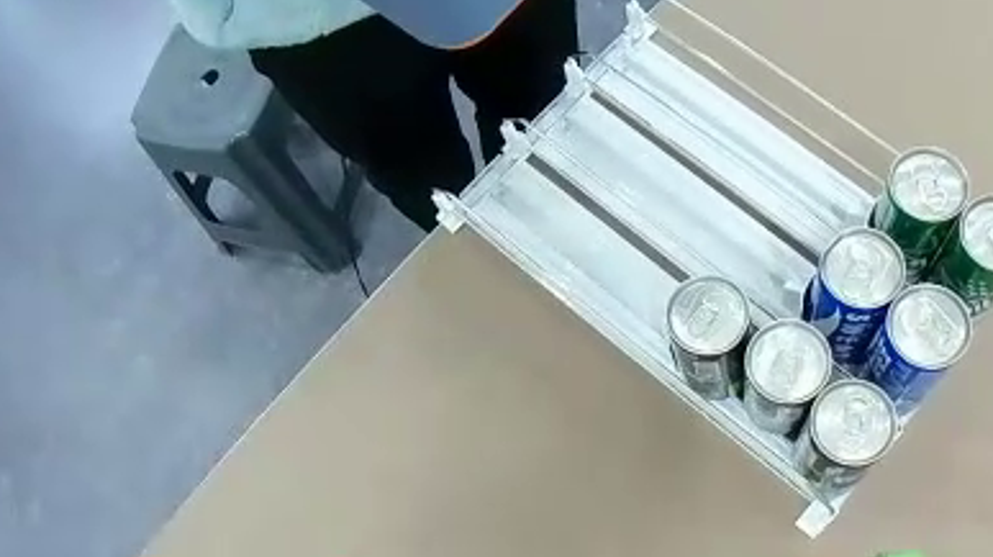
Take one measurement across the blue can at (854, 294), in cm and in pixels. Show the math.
Physical size ≈ 4.7 cm
Edge pixels: (816, 276), (887, 311)
Size in pixels = sqrt((887 - 816)^2 + (311 - 276)^2) = 79 px
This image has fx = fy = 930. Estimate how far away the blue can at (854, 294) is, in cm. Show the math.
Distance from the camera = focal length * physical size / size in pixels = 930 * 4.7 / 79 = 55.3 cm
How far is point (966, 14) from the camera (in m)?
0.748
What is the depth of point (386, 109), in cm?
91.4
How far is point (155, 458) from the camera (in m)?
1.608
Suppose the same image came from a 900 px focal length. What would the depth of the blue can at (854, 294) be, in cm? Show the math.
Distance from the camera = focal length * physical size / size in pixels = 900 * 4.7 / 79 = 53.5 cm
